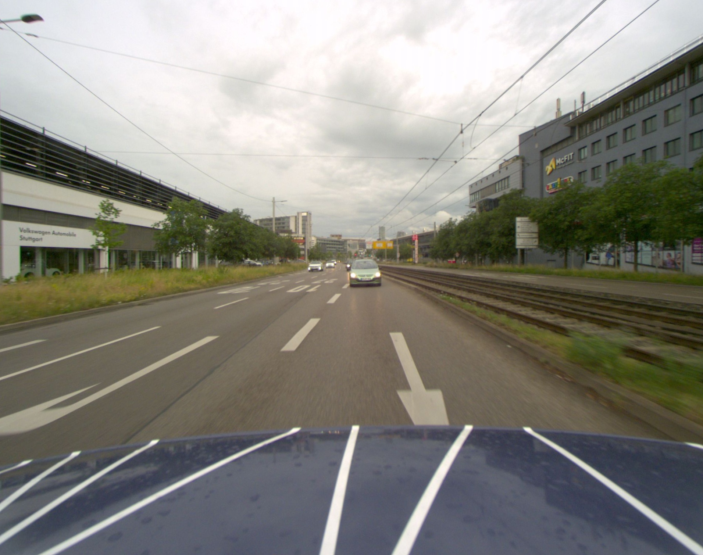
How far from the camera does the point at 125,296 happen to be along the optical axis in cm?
1361

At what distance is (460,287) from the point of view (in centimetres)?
1858

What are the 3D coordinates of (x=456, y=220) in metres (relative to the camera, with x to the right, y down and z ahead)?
(22.12, -12.07, 69.17)

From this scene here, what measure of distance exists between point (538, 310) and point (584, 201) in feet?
97.8

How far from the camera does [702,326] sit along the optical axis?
321 inches

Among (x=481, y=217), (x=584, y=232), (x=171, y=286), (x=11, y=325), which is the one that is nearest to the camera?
(x=11, y=325)

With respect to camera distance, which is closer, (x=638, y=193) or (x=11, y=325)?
(x=11, y=325)

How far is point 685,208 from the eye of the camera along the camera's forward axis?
783 inches

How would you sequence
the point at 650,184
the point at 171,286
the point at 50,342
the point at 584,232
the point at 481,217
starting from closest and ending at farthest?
the point at 50,342 → the point at 171,286 → the point at 650,184 → the point at 584,232 → the point at 481,217

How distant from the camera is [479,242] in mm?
51321

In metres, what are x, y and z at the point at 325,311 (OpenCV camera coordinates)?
(-0.81, 1.05, 10.74)

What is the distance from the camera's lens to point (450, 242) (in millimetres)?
68118

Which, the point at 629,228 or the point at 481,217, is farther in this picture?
the point at 481,217

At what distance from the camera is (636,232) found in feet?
91.3

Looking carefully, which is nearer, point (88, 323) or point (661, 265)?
point (88, 323)

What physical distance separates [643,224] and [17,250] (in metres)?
47.1

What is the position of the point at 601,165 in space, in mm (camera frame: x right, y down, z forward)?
(34174, -15296, 44312)

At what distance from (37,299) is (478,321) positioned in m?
14.4

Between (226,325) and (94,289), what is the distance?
278 inches

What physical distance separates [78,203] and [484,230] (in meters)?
50.2

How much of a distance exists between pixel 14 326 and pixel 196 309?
4.46 metres

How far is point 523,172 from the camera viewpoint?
204 feet

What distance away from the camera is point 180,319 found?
10357mm
